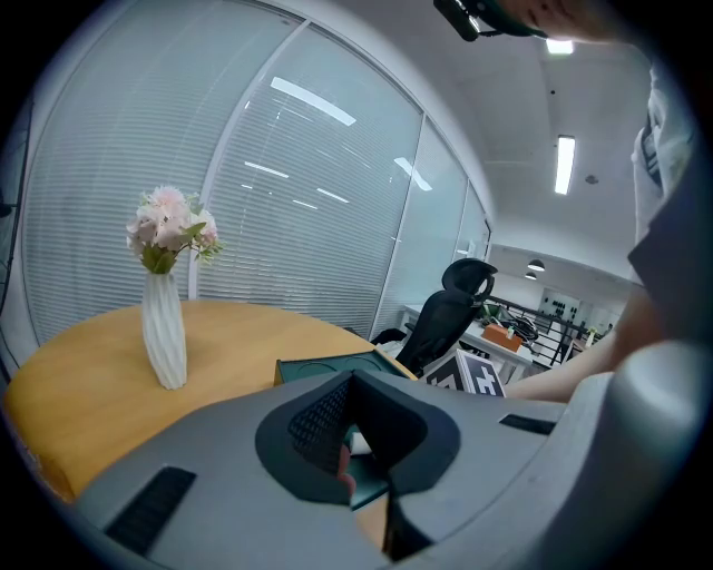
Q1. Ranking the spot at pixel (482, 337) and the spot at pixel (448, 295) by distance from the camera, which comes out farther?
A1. the spot at pixel (482, 337)

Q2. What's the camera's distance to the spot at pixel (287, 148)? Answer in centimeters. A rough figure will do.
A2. about 60 cm

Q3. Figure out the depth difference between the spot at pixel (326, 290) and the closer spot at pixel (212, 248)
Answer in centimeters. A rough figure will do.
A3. about 76 cm

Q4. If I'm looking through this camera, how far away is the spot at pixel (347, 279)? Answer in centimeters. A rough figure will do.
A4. about 103 cm

